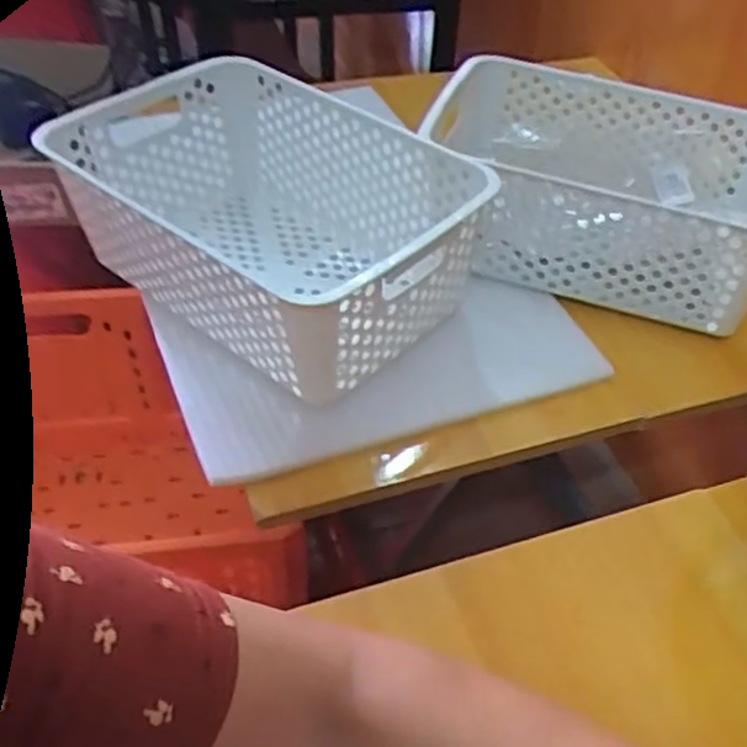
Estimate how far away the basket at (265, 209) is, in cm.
62.6
